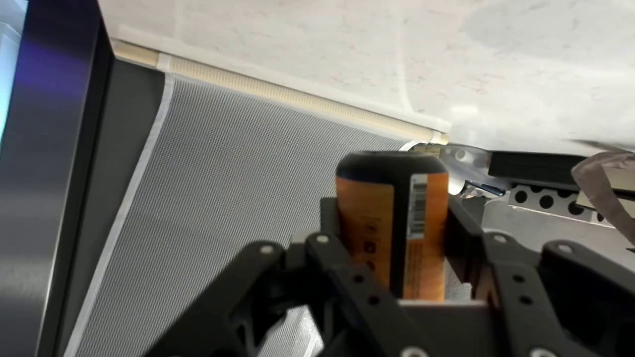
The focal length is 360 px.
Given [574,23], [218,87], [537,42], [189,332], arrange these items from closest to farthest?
[189,332], [574,23], [537,42], [218,87]

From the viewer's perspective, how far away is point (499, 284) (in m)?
0.093

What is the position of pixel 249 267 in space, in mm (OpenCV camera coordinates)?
(-21, 26, 108)

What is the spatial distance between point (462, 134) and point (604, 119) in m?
0.165

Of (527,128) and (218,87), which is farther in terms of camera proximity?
(218,87)

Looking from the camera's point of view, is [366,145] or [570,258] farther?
[366,145]

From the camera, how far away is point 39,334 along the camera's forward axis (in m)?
0.397

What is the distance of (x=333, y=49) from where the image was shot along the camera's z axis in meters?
0.223

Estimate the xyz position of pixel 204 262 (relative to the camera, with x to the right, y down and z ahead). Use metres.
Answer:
(-0.145, 0.104, 0.457)

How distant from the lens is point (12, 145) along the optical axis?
1.240ft

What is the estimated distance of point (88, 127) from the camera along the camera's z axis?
40.2 cm

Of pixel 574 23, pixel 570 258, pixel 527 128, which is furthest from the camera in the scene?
pixel 527 128

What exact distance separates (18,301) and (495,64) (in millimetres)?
497

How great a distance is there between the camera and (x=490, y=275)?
0.325 feet

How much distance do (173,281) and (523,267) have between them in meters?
0.429

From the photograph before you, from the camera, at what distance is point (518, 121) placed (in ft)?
0.990

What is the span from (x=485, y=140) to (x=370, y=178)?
12.76 inches

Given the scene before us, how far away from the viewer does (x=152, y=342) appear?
1.449 ft

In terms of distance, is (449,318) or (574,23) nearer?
(449,318)

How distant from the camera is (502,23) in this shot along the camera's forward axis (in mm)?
153

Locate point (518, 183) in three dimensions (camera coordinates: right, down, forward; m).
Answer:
(0.274, 0.006, 0.503)

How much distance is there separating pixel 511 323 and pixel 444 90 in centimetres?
20.9

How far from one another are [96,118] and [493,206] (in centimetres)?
65.4
